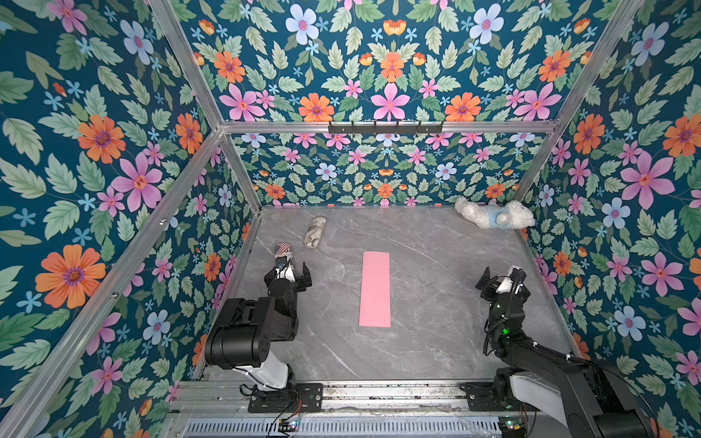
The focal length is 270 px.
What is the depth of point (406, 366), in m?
0.81
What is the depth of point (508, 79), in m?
0.84
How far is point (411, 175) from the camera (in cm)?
113.6
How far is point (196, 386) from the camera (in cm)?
78.6
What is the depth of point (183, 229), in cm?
81.8
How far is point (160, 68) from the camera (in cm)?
71.5
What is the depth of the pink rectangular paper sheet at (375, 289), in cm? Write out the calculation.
Edge pixels: (360, 289), (390, 289)
True size ~ 10.7 cm
Apparent size = 390 - 360 = 30 px
Distance from the camera = focal length * true size / apparent size = 270 * 10.7 / 30 = 96.3 cm
